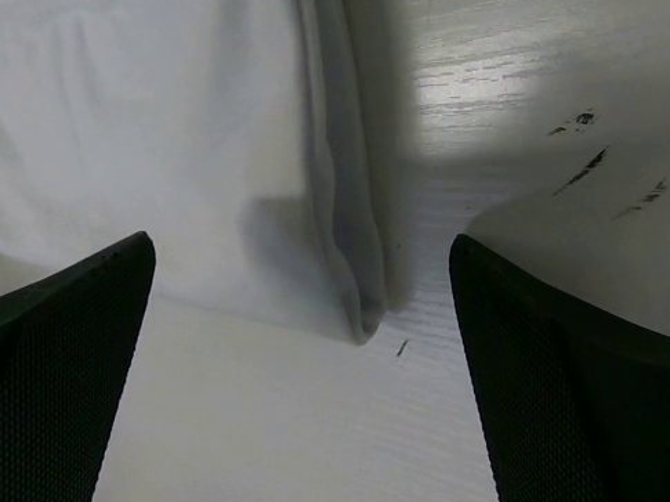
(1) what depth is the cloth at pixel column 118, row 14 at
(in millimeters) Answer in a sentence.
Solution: It's 218 mm away.
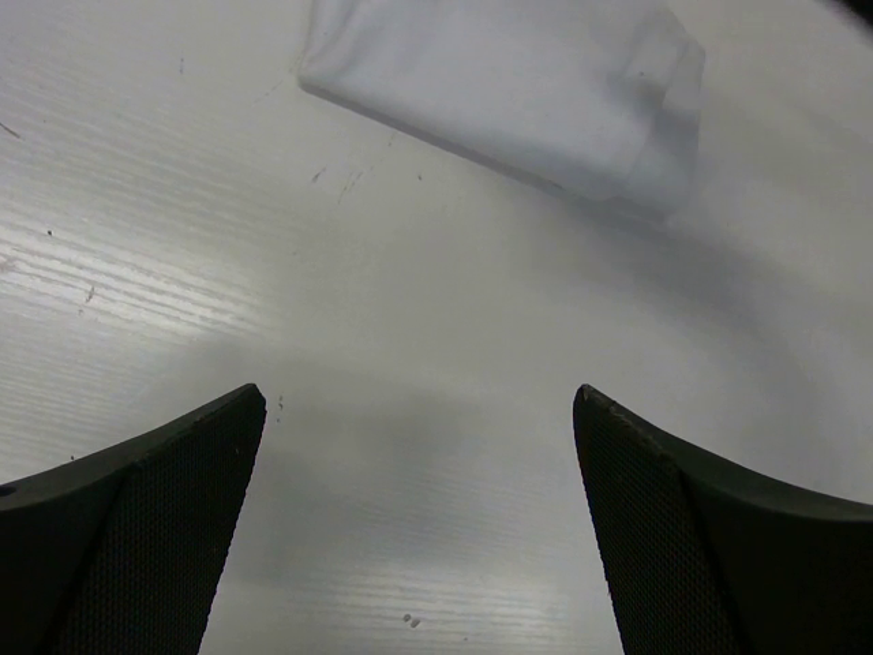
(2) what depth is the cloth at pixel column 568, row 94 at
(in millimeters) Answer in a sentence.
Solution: It's 247 mm away.
